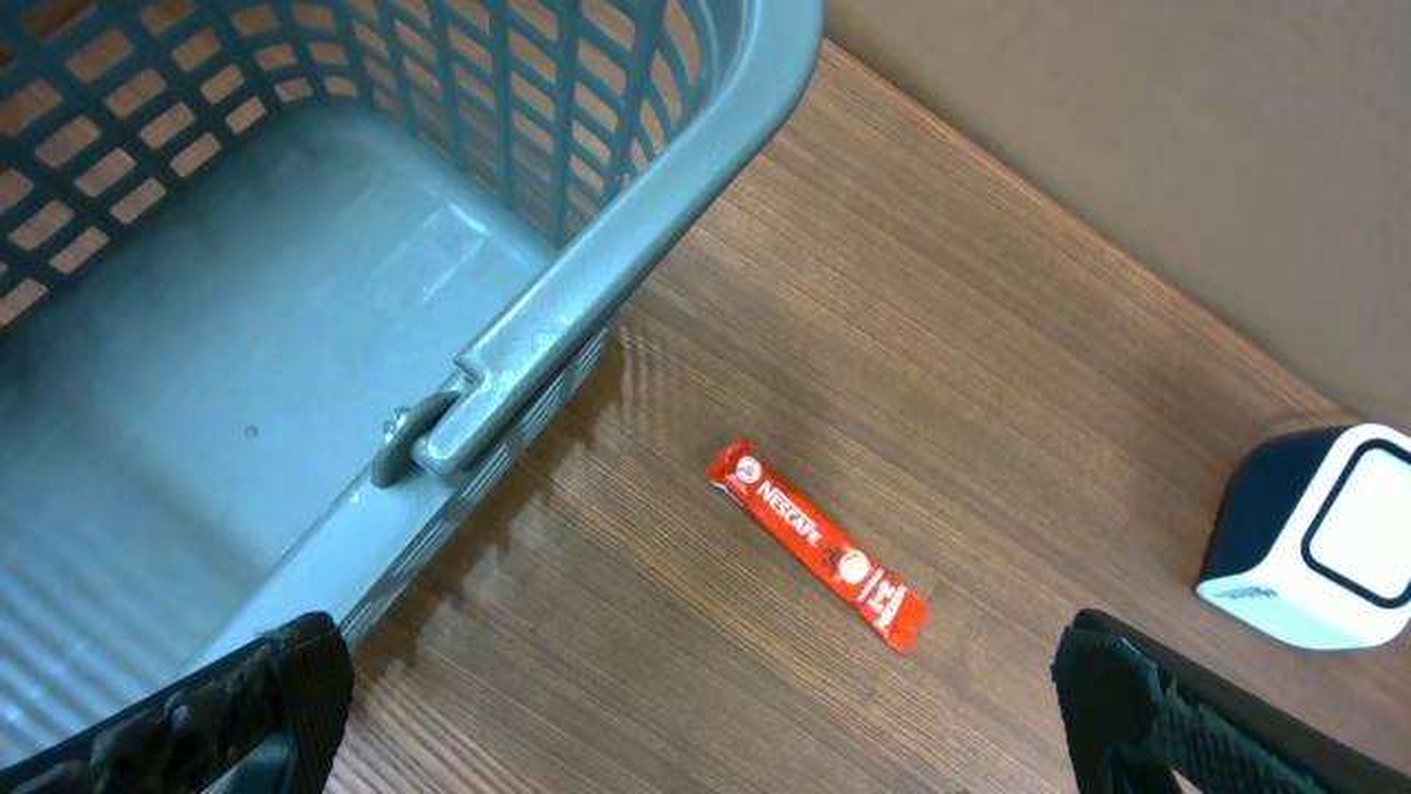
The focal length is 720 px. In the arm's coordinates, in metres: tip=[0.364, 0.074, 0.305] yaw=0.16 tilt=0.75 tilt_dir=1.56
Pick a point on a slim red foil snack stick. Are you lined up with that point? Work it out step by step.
Slim red foil snack stick: at (889, 605)
Spot straight below the gripper: (614, 612)
Offset right in the picture ≈ 0.160 m
Offset up in the picture ≈ 0.006 m
Picture right, in the arm's axes = (cos(yaw), sin(yaw)) = (cos(0.16), sin(0.16)) = (0.987, 0.159)
Picture up, in the arm's axes = (-sin(yaw), cos(yaw)) = (-0.159, 0.987)
Move = offset right × picture right + offset up × picture up = 0.160 × (0.987, 0.159) + 0.006 × (-0.159, 0.987) = (0.157, 0.031) m
Target = tip + move = (0.364, 0.074) + (0.157, 0.031) = (0.521, 0.105) m
Distance to move = √(0.157² + 0.031²) = 0.160 m
Lined up (within 0.02 m)? 0.160 ≥ 0.02, so no
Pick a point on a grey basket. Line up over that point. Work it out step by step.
Grey basket: at (300, 263)
Spot straight below the gripper: (614, 612)
Offset right in the picture ≈ -0.187 m
Offset up in the picture ≈ 0.187 m
Picture right, in the arm's axes = (cos(yaw), sin(yaw)) = (cos(0.16), sin(0.16)) = (0.987, 0.159)
Picture up, in the arm's axes = (-sin(yaw), cos(yaw)) = (-0.159, 0.987)
Move = offset right × picture right + offset up × picture up = -0.187 × (0.987, 0.159) + 0.187 × (-0.159, 0.987) = (-0.214, 0.155) m
Target = tip + move = (0.364, 0.074) + (-0.214, 0.155) = (0.150, 0.229) m
Distance to move = √((-0.214)² + 0.155²) = 0.264 m
Lined up already (within 0.02 m)? 0.264 ≥ 0.02, so no
